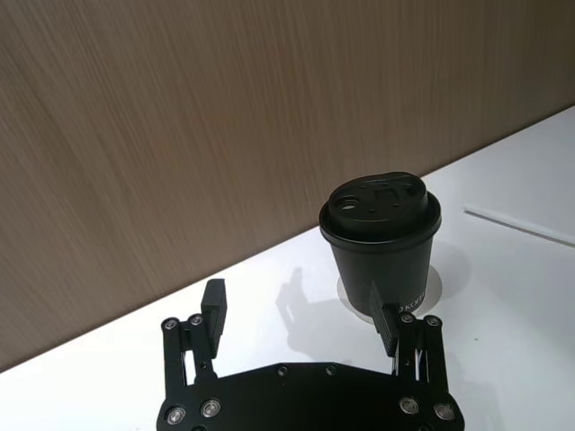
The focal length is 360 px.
the surface at x=501, y=340 depth	25.5 cm.
farthest of the cup at x=381, y=236 and the surface at x=52, y=283	The surface at x=52, y=283.
distant one of the surface at x=296, y=295, the surface at x=401, y=334	The surface at x=296, y=295.
the surface at x=466, y=183 depth (from camera)	45.6 cm.
the cup at x=381, y=236 → the surface at x=446, y=213 length	21.2 cm.
the surface at x=137, y=13 distance from lens	27.8 cm.
